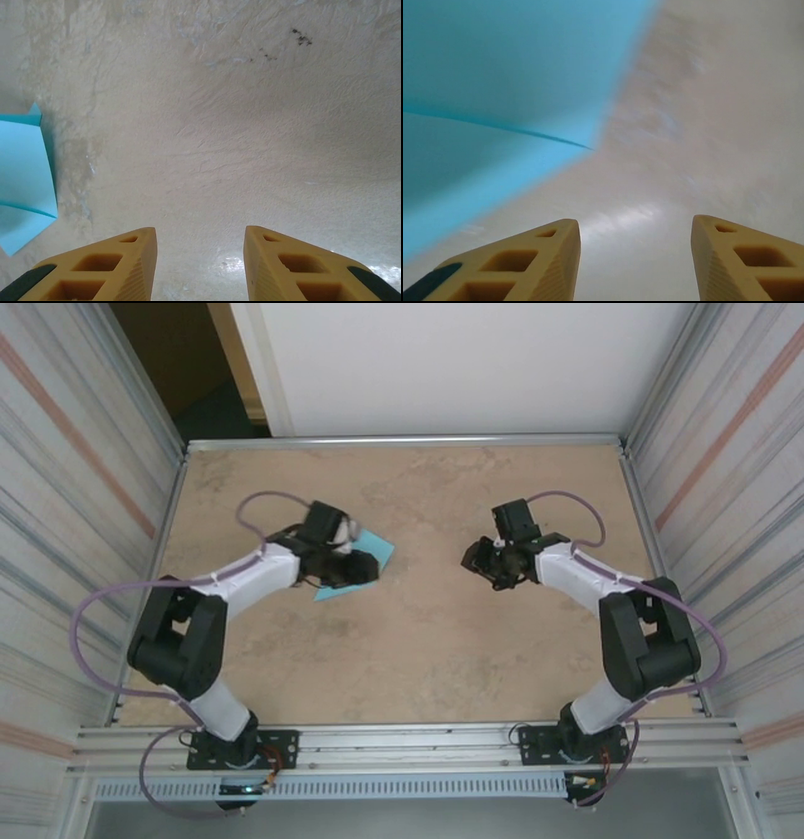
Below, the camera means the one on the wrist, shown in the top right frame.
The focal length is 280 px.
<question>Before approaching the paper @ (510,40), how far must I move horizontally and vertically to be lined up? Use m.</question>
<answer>Jog 0.056 m to the left and 0.051 m up.</answer>
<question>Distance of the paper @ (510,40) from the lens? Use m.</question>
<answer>Looks like 0.127 m.</answer>
